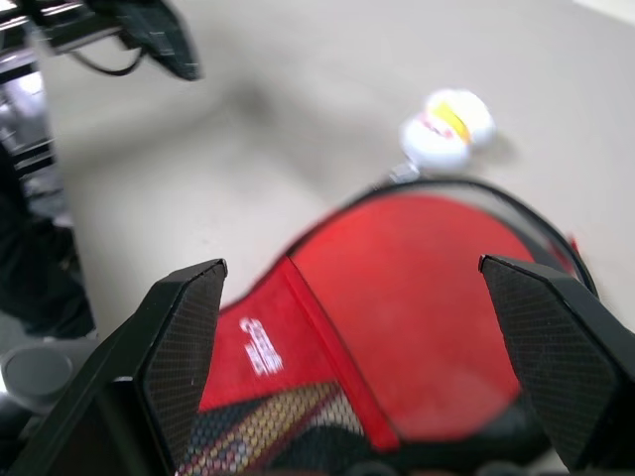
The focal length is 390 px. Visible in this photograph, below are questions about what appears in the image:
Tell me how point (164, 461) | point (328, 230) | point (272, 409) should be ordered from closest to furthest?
point (164, 461) → point (272, 409) → point (328, 230)

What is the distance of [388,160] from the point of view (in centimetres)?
32.4

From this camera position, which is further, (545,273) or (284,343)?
(284,343)

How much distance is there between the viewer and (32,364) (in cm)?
38.5

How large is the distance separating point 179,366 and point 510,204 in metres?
0.261

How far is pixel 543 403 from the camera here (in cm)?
7.7

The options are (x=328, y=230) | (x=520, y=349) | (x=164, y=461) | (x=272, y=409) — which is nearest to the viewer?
(x=164, y=461)

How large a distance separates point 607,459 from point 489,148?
300 millimetres

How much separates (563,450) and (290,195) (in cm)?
25.9

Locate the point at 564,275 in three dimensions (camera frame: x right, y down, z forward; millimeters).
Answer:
(51, 8, 80)

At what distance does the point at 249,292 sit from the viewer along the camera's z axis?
0.795 ft

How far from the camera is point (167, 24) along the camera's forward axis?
219 millimetres

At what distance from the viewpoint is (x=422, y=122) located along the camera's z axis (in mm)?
307

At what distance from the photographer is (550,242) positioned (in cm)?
24.9

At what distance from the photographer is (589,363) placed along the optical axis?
63 mm

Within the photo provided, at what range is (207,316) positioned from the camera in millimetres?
89

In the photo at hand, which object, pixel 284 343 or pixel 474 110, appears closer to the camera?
pixel 284 343

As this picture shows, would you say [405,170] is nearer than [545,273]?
No

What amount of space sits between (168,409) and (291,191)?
257mm

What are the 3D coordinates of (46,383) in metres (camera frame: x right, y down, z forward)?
(-0.258, 0.141, 0.375)

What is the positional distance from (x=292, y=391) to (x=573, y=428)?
154mm

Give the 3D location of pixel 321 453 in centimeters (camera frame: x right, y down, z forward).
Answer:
(0.4, 10.3, 18.5)

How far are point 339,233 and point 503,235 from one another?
0.347 feet
